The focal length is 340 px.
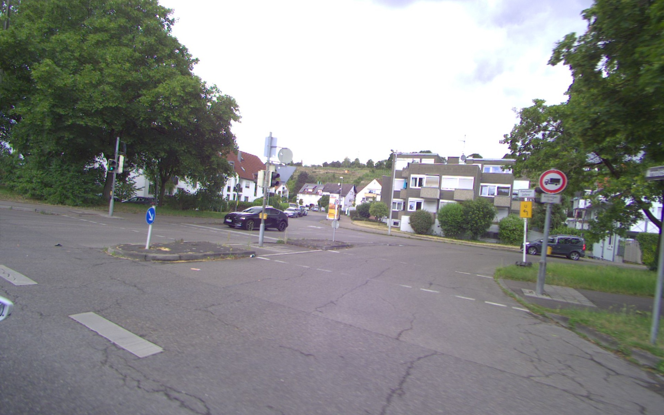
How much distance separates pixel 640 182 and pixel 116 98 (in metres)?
22.1

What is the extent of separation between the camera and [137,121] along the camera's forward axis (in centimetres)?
1788

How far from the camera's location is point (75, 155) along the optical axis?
21.5 metres

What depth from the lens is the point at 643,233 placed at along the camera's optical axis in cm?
2739

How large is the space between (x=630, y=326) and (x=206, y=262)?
28.4 ft

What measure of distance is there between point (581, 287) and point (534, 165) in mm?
7703

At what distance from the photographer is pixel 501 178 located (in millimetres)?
42307

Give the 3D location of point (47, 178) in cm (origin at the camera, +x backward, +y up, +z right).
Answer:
(-1766, 192, -1481)

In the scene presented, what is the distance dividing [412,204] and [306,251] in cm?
3282

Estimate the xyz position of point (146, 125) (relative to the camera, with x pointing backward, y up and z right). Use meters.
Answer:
(-17.89, 4.64, -9.83)

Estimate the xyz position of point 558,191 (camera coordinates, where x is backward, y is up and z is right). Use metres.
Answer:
(-8.63, 0.63, 5.68)

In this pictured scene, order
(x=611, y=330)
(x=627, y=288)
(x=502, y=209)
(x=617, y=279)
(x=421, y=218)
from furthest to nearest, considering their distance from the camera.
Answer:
(x=502, y=209) → (x=421, y=218) → (x=617, y=279) → (x=627, y=288) → (x=611, y=330)

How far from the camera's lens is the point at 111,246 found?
901 centimetres

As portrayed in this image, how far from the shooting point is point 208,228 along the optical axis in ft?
60.2

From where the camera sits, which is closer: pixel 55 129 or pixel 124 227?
pixel 124 227

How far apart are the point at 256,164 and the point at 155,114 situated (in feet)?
183

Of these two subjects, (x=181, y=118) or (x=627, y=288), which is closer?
(x=627, y=288)

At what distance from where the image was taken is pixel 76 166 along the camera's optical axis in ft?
60.5

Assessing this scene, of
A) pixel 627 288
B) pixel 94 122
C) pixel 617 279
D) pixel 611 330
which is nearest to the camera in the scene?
pixel 611 330

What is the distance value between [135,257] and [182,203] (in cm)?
2138

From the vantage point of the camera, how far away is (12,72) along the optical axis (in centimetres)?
1615

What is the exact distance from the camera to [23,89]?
16474mm
